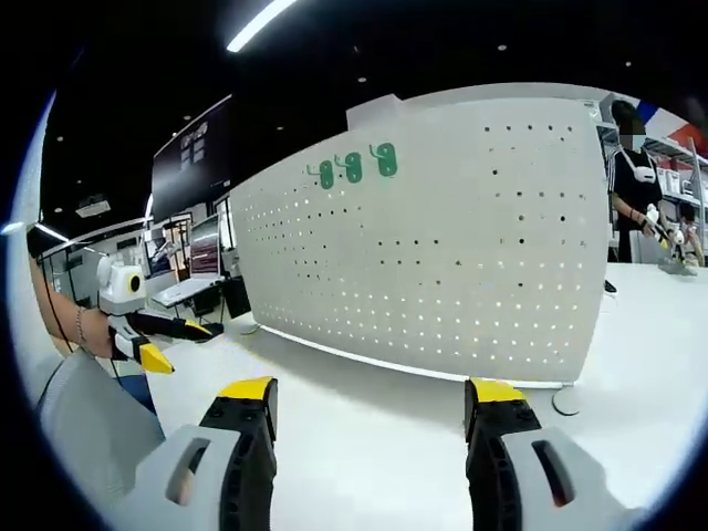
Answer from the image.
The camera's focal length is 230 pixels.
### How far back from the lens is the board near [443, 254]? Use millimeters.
Maybe 273mm.

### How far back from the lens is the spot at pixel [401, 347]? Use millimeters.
Maybe 345mm.

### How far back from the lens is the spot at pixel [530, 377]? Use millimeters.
Maybe 242mm.

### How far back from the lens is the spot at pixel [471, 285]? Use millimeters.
Maybe 264mm.

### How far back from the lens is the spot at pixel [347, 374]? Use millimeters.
Maybe 364mm.

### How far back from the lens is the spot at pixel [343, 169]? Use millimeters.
Maybe 313mm.

